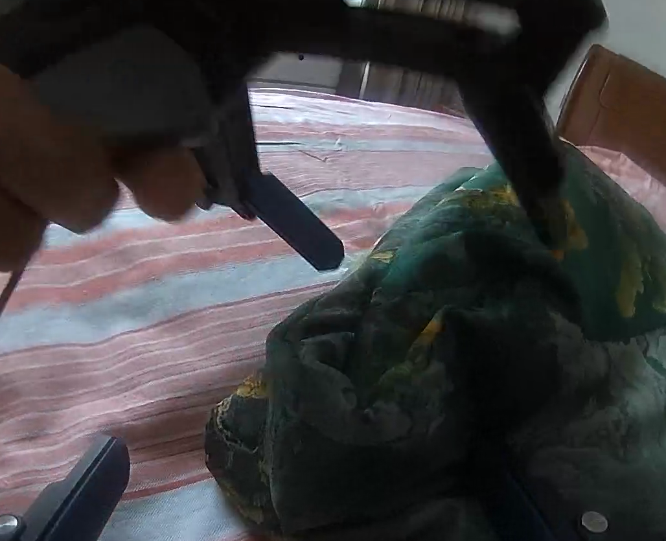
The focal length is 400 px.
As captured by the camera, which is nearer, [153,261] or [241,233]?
[153,261]

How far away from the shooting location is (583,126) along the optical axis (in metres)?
1.485

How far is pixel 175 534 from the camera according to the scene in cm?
9.7

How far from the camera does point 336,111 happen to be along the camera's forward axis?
0.590m

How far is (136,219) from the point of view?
0.224 metres

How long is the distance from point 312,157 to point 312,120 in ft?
0.411

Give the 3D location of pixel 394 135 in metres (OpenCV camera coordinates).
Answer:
(0.086, -0.185, 0.523)

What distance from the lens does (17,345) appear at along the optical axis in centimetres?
13.0

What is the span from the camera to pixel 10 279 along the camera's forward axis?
15.7cm

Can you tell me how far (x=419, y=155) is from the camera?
0.483 m

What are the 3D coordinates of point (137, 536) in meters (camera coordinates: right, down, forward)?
(-0.058, 0.080, 0.091)

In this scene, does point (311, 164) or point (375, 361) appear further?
point (311, 164)

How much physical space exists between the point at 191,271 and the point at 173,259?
14 mm

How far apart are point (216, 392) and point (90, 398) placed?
50 mm

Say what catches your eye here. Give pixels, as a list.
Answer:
- garment (579, 381)

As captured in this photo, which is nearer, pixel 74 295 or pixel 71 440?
pixel 71 440

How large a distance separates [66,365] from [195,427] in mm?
61

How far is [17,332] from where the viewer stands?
13.6 cm
